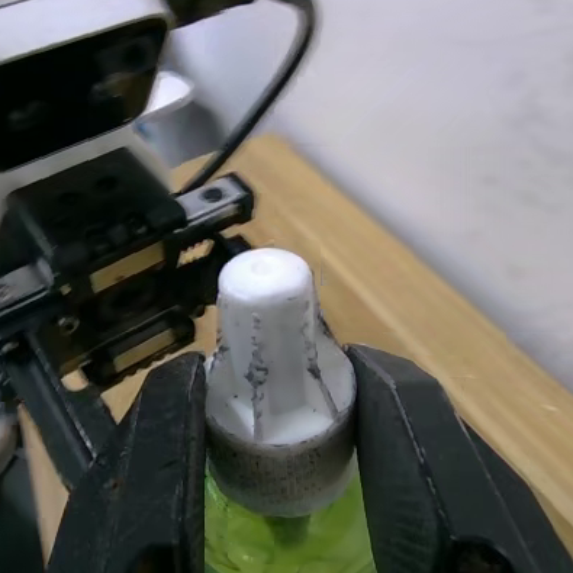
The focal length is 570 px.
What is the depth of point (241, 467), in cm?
8.8
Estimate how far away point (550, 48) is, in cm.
26.0
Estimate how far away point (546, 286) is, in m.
0.325
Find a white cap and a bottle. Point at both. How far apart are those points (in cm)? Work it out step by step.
White cap: at (280, 377), depth ≈ 8.3 cm
Bottle: at (290, 570), depth ≈ 9.8 cm
Difference across the image ≈ 3.5 cm
Depth difference = 9.8 - 8.3 = 1.5 cm
Straight-line distance = sqrt(difference across the image^2 + depth difference^2) = sqrt(3.5^2 + 1.5^2) = 3.8 cm
